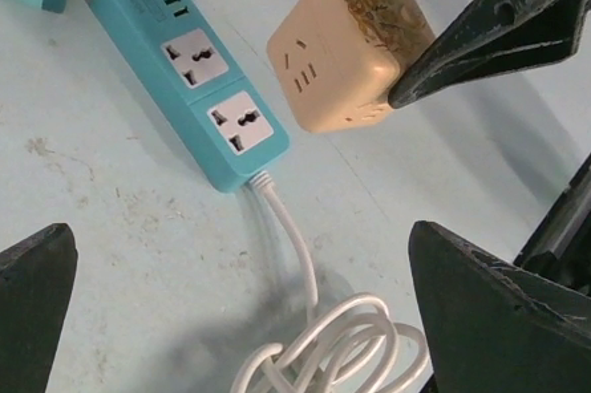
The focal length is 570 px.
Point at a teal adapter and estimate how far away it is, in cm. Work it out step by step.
Pixel: (217, 112)
Edge pixels: (149, 93), (222, 43)
Span in the image = √((222 - 149)² + (93 - 43)²) = 88 px
True span ≈ 5.7 cm
Depth = focal length × true span / span in the image = 570 × 5.7 / 88 = 36.9 cm
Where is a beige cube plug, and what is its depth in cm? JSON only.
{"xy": [353, 35], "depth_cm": 24.3}
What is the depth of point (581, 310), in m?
0.087
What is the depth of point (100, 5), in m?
0.362
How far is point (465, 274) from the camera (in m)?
0.111
